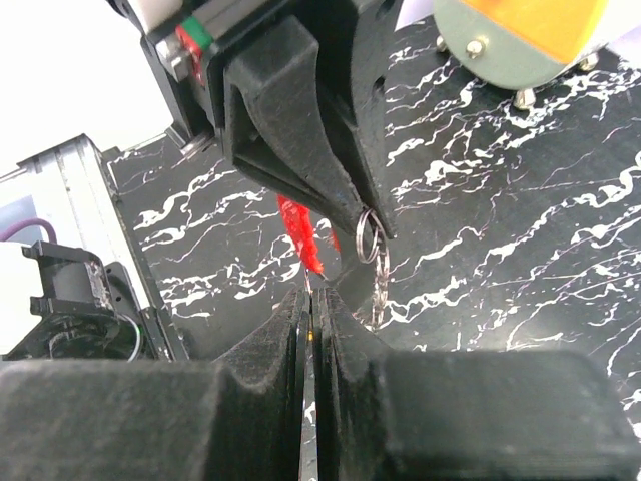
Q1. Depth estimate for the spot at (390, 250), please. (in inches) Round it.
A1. 17 inches.

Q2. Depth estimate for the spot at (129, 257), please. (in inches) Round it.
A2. 18 inches.

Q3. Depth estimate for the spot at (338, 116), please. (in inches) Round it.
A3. 6 inches.

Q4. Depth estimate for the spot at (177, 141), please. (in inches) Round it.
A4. 6 inches.

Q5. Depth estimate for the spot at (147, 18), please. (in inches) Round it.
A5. 4 inches.

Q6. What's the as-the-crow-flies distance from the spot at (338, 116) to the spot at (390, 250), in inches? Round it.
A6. 12 inches.

